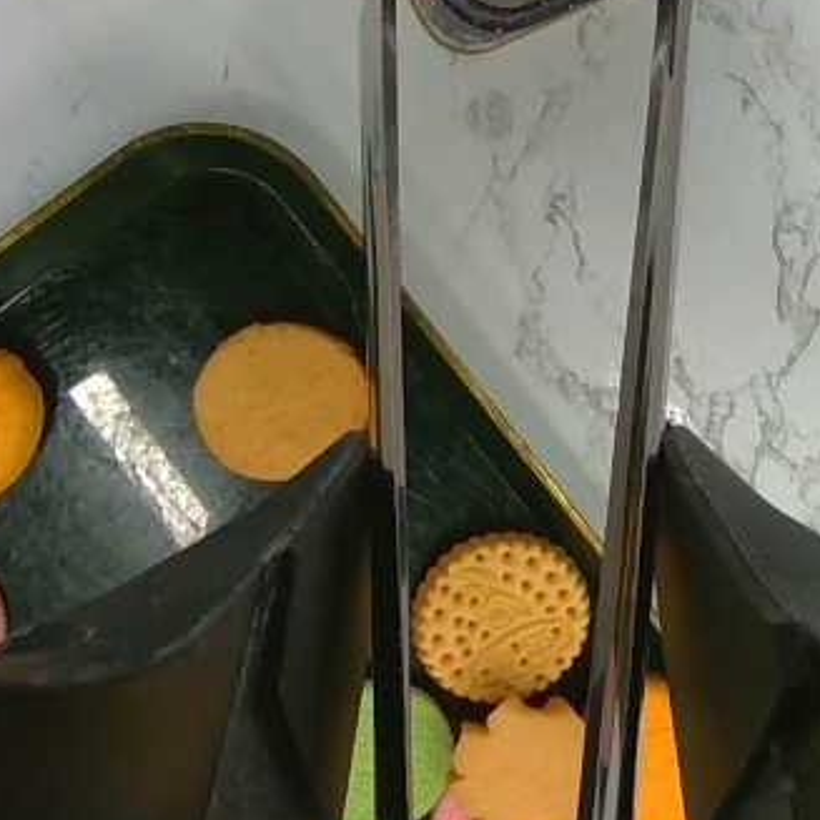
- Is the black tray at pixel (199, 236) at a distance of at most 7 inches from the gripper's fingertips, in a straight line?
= yes
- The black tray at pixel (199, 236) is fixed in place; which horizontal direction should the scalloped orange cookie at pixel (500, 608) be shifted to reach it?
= left
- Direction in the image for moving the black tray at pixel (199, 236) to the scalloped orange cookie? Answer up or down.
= down
